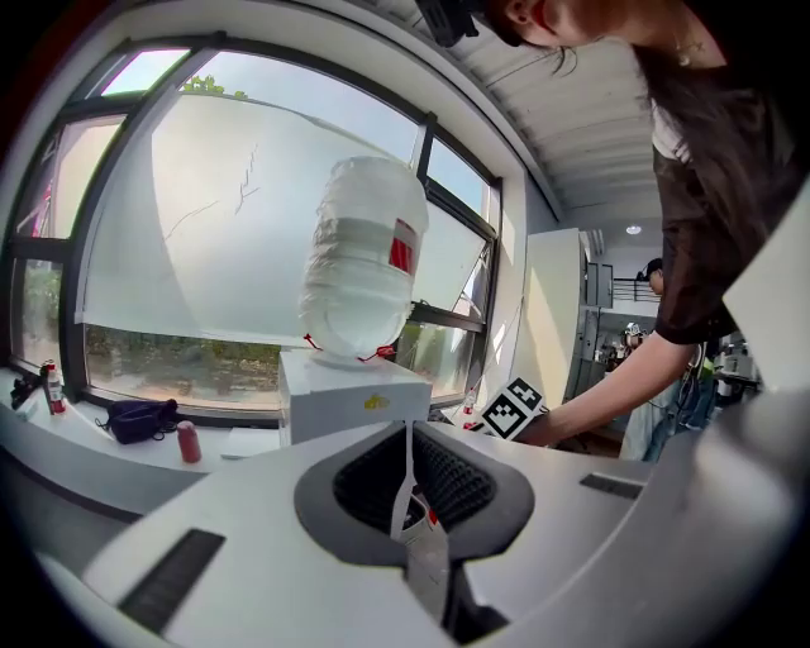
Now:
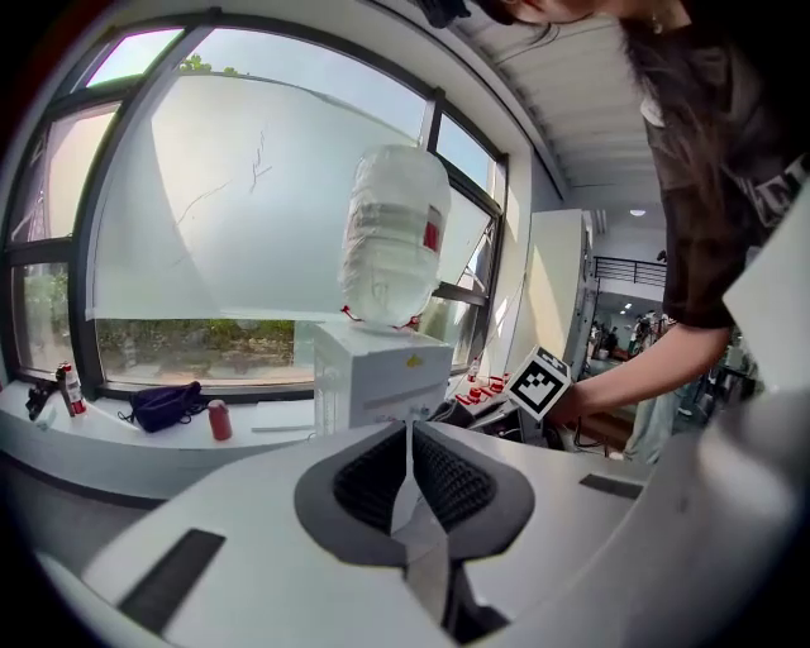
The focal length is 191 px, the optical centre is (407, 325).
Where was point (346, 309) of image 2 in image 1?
[308, 337]
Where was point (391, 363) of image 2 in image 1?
[343, 404]
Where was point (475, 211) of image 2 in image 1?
[469, 235]
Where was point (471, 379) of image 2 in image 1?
[467, 410]
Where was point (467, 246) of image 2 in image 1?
[461, 270]
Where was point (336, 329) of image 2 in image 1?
[292, 360]
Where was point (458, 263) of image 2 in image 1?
[453, 289]
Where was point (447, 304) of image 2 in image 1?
[443, 331]
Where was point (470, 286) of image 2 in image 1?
[466, 312]
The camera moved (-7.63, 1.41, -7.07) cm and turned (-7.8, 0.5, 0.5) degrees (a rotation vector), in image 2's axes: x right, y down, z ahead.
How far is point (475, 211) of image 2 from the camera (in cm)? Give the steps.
Match in image 1: (469, 235)
Lens distortion: too large to triangulate
Estimated depth ≈ 139.1 cm
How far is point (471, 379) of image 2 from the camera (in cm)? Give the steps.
Match in image 1: (467, 410)
Lens distortion: small
Without the rotation = (467, 410) rotated by (7.8, -0.5, -0.5) degrees = (463, 380)
Shift in x = 463 - 471 = -8 px, too small to triangulate
Estimated depth ≈ 142.5 cm
